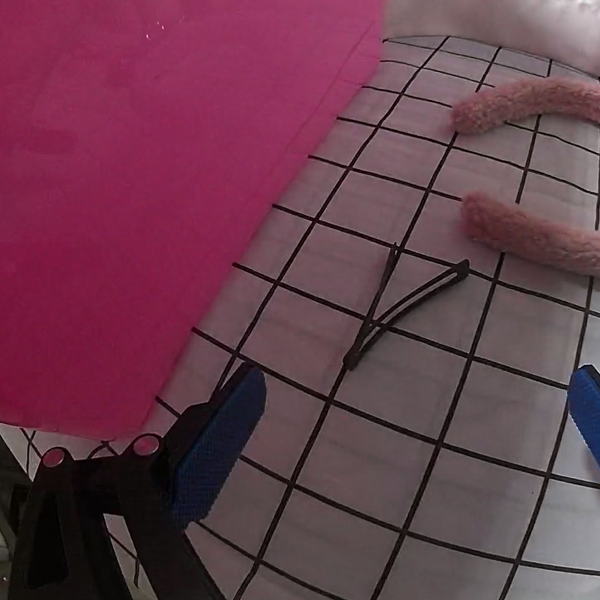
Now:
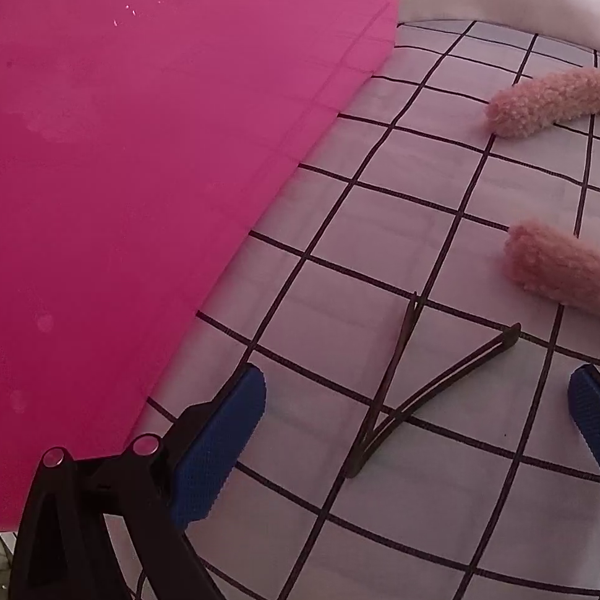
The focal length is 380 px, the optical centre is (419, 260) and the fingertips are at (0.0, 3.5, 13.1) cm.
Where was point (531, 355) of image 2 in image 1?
[479, 285]
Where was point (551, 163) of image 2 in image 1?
[501, 153]
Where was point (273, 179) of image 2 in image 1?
[287, 167]
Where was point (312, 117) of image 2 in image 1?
[317, 120]
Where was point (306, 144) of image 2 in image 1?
[313, 141]
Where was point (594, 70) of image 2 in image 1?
[542, 78]
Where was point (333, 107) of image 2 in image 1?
[332, 112]
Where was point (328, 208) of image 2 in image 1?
[331, 187]
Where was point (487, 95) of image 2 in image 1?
[452, 101]
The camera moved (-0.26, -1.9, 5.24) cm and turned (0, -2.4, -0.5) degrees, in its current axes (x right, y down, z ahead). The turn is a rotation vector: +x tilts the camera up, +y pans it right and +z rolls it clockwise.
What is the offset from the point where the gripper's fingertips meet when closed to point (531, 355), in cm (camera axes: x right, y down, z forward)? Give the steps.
In image 1: (479, 285)
Lens distortion: small
Corrected for the turn = (479, 285) rotated by (0, 2.4, 0.5) degrees = (495, 286)
Shift in y = 286 - 355 = -69 px
Pixels from centre = 286 - 260 = 26 px
Depth = (focal length · move down - pixels from centre · move ahead) / shift = (380 · (-1.9) - 26 · 5.24) / (-69) = (-722 - 136.24) / (-69) = -858.24 / (-69) = 12.4 cm
Right of the camera ≈ 3.9 cm
Down from the camera ≈ 3.3 cm
Offset = (right, down, depth) - fingertips = (3.9, 3.3, 12.4) - (0.0, 3.5, 13.1) = (3.9, -0.2, -0.7) cm
Between the fingers? maybe
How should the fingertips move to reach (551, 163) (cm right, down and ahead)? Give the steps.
In image 1: (501, 153)
Lens distortion: too large to triangulate
Estimated depth ≈ 16.4 cm
Right of the camera ≈ 6.1 cm
Down from the camera ≈ -4.5 cm
Offset = (right, down, depth) - fingertips = (6.1, -4.5, 16.4) - (0.0, 3.5, 13.1) = (6.1, -8.0, 3.3) cm
Between the fingers? no
